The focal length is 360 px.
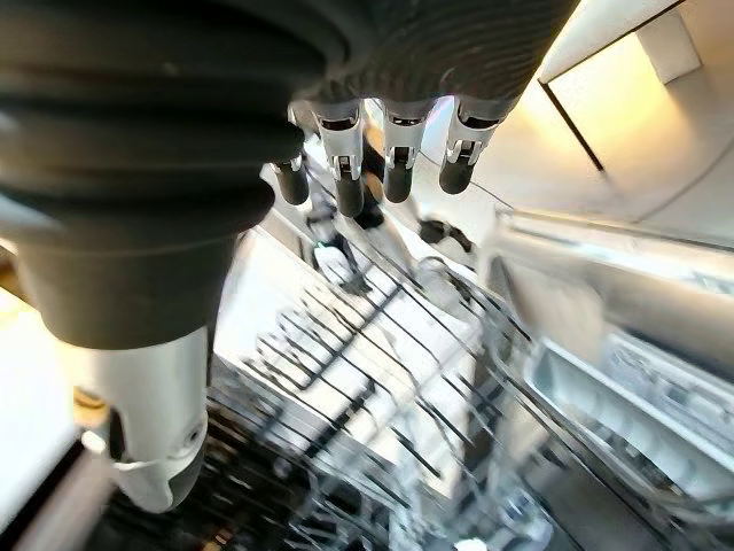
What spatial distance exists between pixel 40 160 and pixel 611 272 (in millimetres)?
308

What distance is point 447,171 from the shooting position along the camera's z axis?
162 millimetres

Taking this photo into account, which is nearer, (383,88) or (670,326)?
(383,88)

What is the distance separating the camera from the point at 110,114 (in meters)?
0.044

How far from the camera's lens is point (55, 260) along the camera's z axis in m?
0.054

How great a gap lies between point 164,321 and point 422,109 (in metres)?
0.096

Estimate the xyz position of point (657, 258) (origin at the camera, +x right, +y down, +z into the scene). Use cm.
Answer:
(19.9, -2.0, 23.7)

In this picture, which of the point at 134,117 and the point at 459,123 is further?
the point at 459,123

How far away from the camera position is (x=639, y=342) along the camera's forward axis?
0.779 ft

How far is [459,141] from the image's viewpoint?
0.468 feet

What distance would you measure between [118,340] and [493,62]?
0.303 feet

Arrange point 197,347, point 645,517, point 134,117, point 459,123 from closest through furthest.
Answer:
point 134,117 < point 197,347 < point 459,123 < point 645,517

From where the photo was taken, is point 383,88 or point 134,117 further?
point 383,88

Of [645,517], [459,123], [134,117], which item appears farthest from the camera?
[645,517]

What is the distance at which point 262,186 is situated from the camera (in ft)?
0.215

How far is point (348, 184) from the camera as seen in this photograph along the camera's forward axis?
17.2 centimetres

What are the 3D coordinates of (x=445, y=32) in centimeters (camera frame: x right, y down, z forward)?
(1.7, -4.7, 6.7)

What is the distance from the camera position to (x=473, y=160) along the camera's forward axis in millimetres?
154

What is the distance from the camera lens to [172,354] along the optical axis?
0.070m

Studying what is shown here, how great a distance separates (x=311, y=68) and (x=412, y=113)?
0.068 metres

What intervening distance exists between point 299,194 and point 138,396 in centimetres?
11.8

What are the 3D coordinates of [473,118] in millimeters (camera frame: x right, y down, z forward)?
(39, -56, 119)

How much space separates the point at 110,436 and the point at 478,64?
11.3 centimetres
